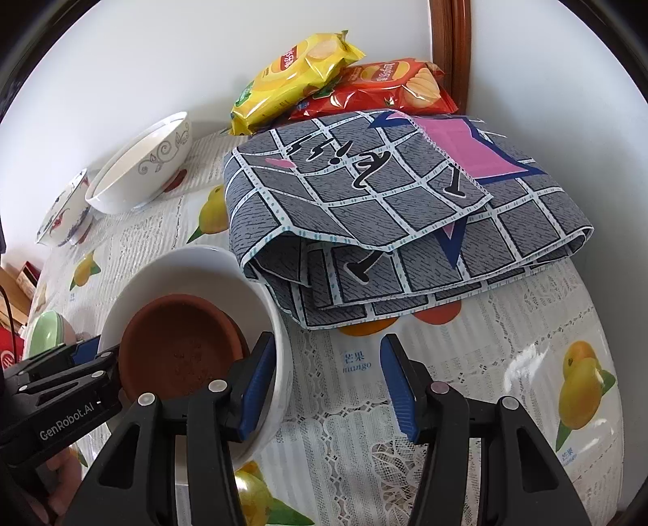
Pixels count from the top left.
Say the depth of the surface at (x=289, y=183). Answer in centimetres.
14.5 centimeters
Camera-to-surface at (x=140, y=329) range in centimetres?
10.4 centimeters
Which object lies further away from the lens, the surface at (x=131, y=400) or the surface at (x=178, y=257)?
the surface at (x=178, y=257)
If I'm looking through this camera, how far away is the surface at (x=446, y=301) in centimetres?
13.9 centimeters
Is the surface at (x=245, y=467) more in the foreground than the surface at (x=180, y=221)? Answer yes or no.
yes
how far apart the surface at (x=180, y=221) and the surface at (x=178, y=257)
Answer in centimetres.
13.2 centimeters
